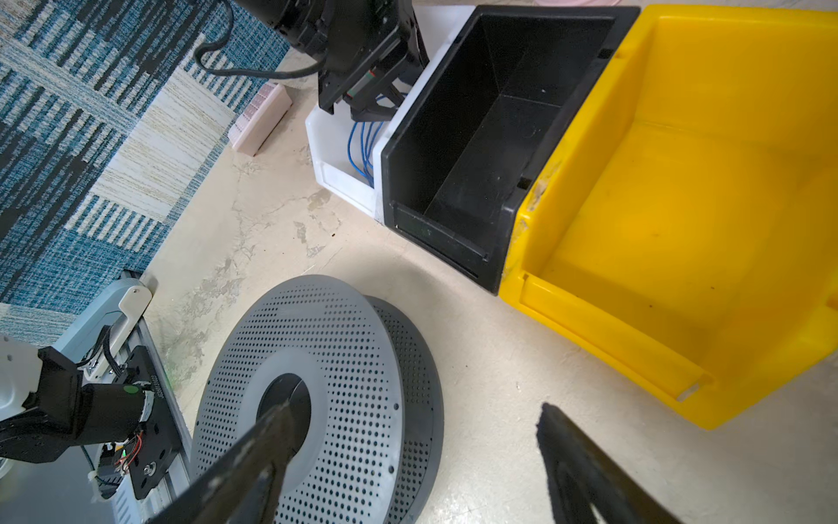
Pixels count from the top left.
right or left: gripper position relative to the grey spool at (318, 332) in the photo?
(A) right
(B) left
A
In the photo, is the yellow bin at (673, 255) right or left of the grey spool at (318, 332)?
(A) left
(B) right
B
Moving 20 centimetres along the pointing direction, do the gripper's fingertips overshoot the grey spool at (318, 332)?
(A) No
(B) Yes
B
